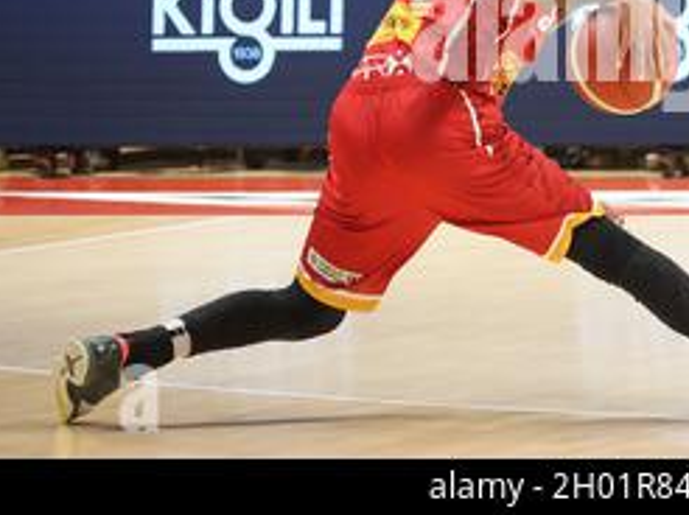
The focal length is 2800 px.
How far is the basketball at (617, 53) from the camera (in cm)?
739.8
